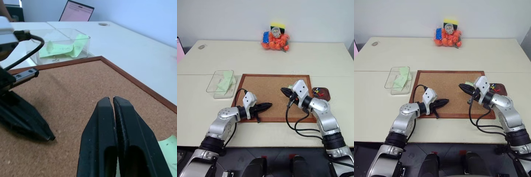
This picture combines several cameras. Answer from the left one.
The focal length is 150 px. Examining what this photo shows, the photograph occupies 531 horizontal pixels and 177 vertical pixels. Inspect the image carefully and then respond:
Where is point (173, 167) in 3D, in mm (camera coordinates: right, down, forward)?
(98, 91, 161)

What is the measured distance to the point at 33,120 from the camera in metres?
0.16

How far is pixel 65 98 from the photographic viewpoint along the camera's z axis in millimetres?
237

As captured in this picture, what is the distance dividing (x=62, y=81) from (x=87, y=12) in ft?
2.84

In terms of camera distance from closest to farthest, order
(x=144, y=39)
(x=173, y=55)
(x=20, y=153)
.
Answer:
(x=20, y=153) < (x=173, y=55) < (x=144, y=39)

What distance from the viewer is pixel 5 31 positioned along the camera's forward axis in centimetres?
14.0

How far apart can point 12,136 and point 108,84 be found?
184 mm

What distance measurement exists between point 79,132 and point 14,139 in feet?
0.25

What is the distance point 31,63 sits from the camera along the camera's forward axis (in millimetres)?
330

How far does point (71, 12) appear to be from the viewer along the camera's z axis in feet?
3.68

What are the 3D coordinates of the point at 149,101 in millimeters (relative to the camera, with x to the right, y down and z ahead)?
(111, 23, 259)

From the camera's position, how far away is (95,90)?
26.6cm

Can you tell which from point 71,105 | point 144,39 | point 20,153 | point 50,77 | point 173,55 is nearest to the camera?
point 20,153

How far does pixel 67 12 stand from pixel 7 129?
1.18 m

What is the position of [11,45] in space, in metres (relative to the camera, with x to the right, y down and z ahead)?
(-0.076, -0.042, 0.148)

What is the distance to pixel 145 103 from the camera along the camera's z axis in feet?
0.83

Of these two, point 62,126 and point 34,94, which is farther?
point 34,94

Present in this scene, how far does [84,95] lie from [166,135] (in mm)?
140

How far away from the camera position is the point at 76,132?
0.19 meters

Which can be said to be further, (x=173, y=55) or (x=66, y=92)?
(x=173, y=55)

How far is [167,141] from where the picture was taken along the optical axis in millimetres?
189

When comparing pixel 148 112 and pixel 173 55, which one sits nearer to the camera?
pixel 148 112

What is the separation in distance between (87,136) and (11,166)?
0.12 m
